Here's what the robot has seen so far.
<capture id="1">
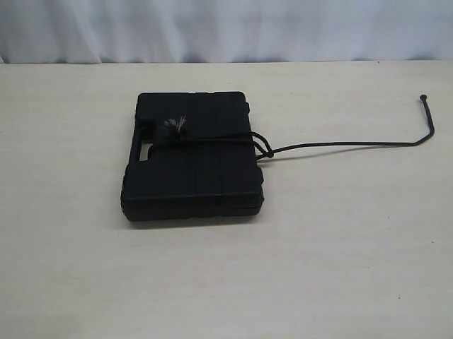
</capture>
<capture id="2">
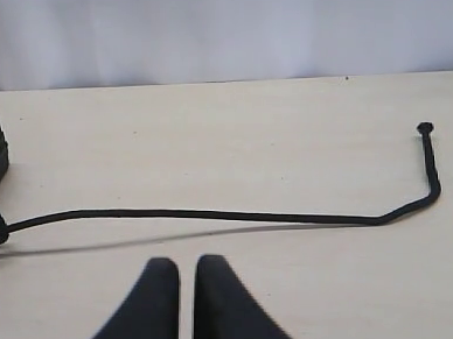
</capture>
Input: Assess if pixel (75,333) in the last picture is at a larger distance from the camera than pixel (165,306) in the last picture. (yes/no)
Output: Yes.
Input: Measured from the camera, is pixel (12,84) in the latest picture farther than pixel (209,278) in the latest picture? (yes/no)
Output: Yes.
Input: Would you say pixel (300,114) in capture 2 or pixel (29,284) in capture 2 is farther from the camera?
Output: Pixel (300,114) in capture 2.
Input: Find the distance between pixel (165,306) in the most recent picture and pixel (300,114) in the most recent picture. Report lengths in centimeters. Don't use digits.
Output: Fifty-seven centimetres.
